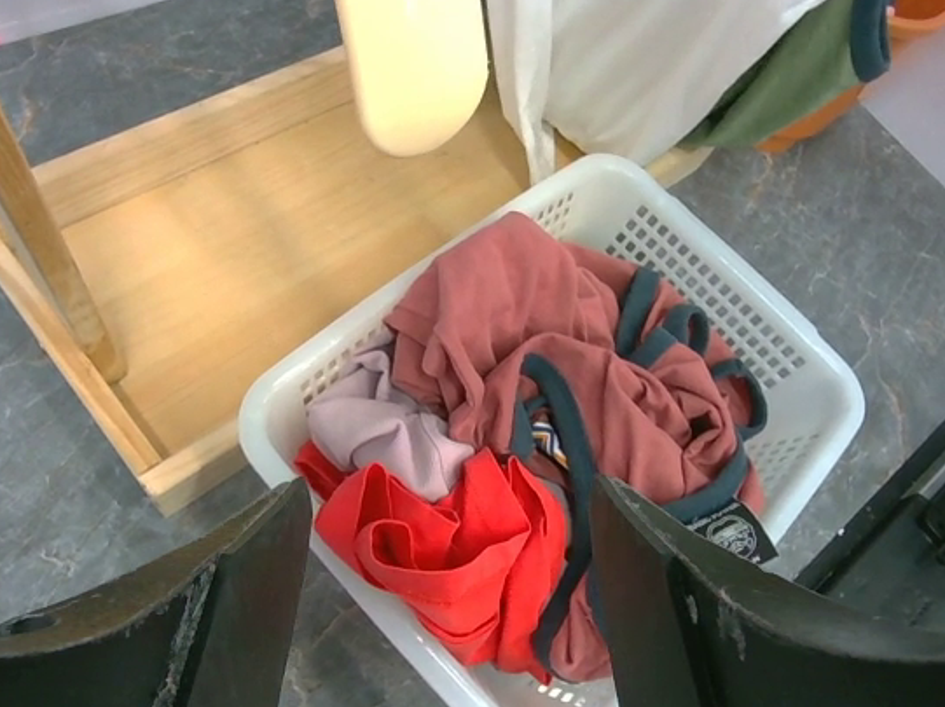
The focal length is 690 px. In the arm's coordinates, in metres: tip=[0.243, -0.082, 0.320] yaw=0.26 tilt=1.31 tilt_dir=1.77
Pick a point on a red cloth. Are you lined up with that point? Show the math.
Red cloth: pixel (498, 533)
Where the gripper would land if it went straight down: (371, 617)
Offset right in the picture ≈ 0.064 m
Offset up in the picture ≈ 0.043 m
Picture right, in the arm's axes = (cos(yaw), sin(yaw)) = (cos(0.26), sin(0.26)) = (0.966, 0.257)
Picture up, in the arm's axes = (-sin(yaw), cos(yaw)) = (-0.257, 0.966)
Move = offset right × picture right + offset up × picture up = 0.064 × (0.966, 0.257) + 0.043 × (-0.257, 0.966) = (0.051, 0.058) m
New position = tip + move = (0.243, -0.082) + (0.051, 0.058) = (0.294, -0.024) m
Length of the move = √(0.051² + 0.058²) = 0.077 m
Lined up (within 0.02 m)? 0.077 ≥ 0.02, so no
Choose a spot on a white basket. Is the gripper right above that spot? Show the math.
White basket: pixel (603, 205)
Where the gripper would land if it went straight down: (371, 617)
Offset right in the picture ≈ 0.161 m
Offset up in the picture ≈ 0.303 m
Picture right, in the arm's axes = (cos(yaw), sin(yaw)) = (cos(0.26), sin(0.26)) = (0.966, 0.257)
Picture up, in the arm's axes = (-sin(yaw), cos(yaw)) = (-0.257, 0.966)
Move = offset right × picture right + offset up × picture up = 0.161 × (0.966, 0.257) + 0.303 × (-0.257, 0.966) = (0.078, 0.334) m
New position = tip + move = (0.243, -0.082) + (0.078, 0.334) = (0.321, 0.252) m
Length of the move = √(0.078² + 0.334²) = 0.343 m
Lined up (within 0.02 m)? 0.343 ≥ 0.02, so no
